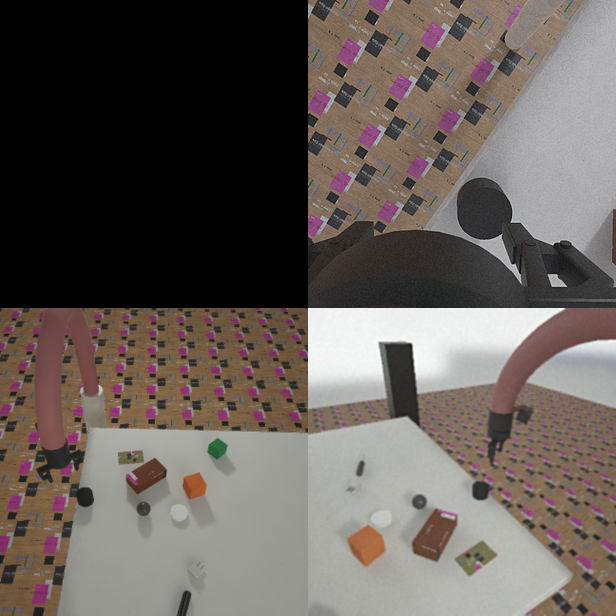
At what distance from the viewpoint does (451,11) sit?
1115 millimetres

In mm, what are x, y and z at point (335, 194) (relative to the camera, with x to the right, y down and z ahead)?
(-631, 203, 1226)

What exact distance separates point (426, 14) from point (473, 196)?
3.683 ft

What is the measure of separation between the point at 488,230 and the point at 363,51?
115.0 centimetres

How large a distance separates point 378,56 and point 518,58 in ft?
2.11

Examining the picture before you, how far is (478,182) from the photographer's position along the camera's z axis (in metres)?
0.24

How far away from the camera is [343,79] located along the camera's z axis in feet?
3.75

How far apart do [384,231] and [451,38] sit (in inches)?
39.31

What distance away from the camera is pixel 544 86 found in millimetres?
247

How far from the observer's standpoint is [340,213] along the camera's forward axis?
1.24 meters

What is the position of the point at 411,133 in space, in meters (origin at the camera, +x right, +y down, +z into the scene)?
(-0.242, -0.100, 1.192)

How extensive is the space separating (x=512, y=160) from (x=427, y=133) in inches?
38.09

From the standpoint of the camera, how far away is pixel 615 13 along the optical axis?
239 millimetres

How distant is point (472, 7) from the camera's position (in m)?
1.11

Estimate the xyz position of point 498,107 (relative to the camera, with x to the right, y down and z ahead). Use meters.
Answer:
(0.175, -0.221, 1.186)

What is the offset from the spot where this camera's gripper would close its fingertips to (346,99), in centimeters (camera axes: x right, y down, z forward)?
(-53.2, -29.5, 102.5)

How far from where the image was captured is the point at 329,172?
120.8 centimetres

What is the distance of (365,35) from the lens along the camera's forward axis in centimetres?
111.9

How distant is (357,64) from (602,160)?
115.5cm
